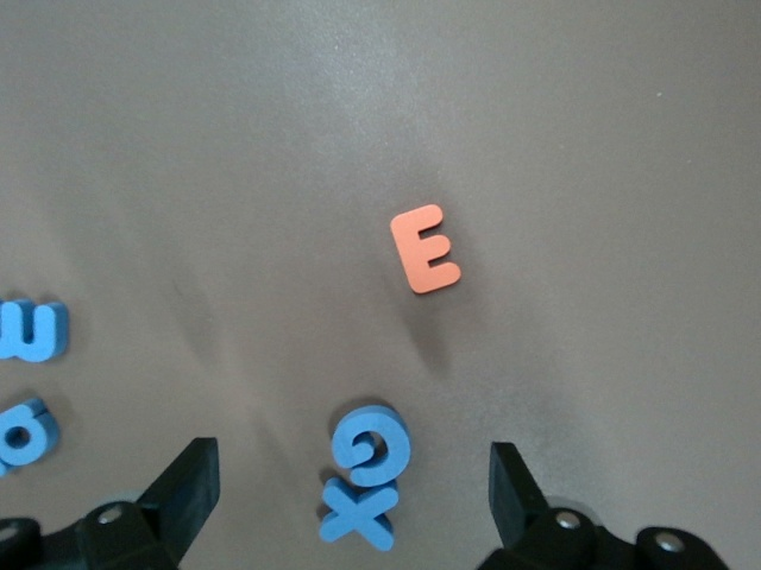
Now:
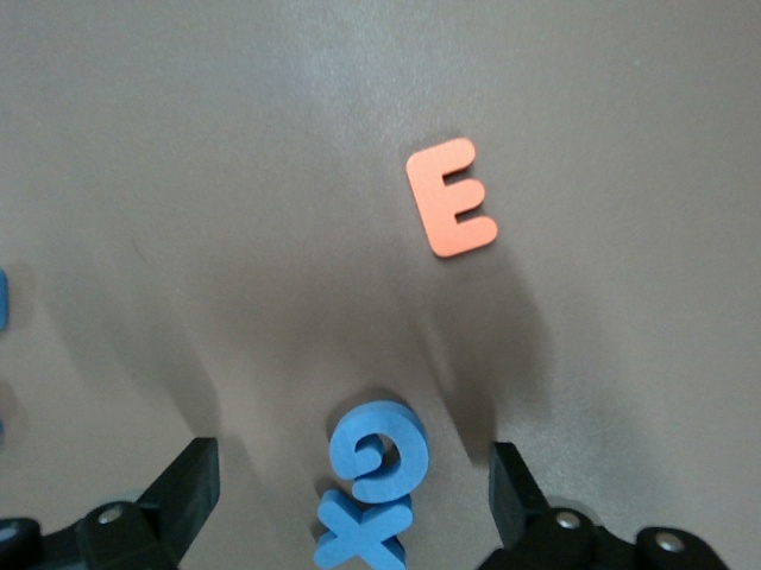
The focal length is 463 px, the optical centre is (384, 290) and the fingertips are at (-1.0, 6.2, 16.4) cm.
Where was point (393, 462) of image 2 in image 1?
[382, 454]
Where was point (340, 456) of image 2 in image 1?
[341, 450]
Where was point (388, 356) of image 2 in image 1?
[377, 370]
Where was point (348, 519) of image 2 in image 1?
[348, 500]
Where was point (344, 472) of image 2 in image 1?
[343, 462]
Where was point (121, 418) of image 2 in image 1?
[160, 424]
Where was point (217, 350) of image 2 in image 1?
[240, 367]
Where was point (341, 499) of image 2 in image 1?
[341, 484]
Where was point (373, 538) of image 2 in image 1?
[367, 515]
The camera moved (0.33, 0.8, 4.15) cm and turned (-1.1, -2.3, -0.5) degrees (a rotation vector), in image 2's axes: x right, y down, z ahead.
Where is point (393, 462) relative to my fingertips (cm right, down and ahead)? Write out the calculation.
Same point in image 1: (382, 454)
Lens distortion: small
Without the rotation = (382, 454) rotated by (1.1, 2.3, 0.5) degrees = (399, 444)
Disparity in y = 444 - 462 = -18 px
Pixels from centre = 444 - 290 = 154 px
Depth = (focal length · move down - pixels from centre · move ahead) / disparity = (463 · 0.8 - 154 · 4.15) / (-18) = (370.4 - 639.1) / (-18) = -268.7 / (-18) = 14.9 cm
Right of the camera = (x - centre x) · depth / focal length = (393 - 384) · 14.9 / 463 = 0.3 cm
Down from the camera = (y - centre y) · depth / focal length = (462 - 290) · 14.9 / 463 = 5.5 cm
From the fingertips = (right, down, depth) - fingertips = (0.3, 5.5, 14.9) - (-1.0, 6.2, 16.4) = (1.3, -0.7, -1.5) cm
Would the fingertips close on that exact spot? yes
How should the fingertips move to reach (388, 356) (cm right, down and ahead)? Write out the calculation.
Same point in image 1: (377, 370)
Lens distortion: small
Without the rotation = (377, 370) rotated by (1.1, 2.3, 0.5) degrees = (395, 361)
Disparity in x = 395 - 388 = 7 px, too small to triangulate
Estimated depth ≈ 15.2 cm
Right of the camera = (x - centre x) · depth / focal length = (388 - 384) · 15.2 / 463 = 0.1 cm
Down from the camera = (y - centre y) · depth / focal length = (356 - 290) · 15.2 / 463 = 2.2 cm
From the fingertips = (right, down, depth) - fingertips = (0.1, 2.2, 15.2) - (-1.0, 6.2, 16.4) = (1.1, -4.0, -1.2) cm
Would the fingertips close on that exact spot? no
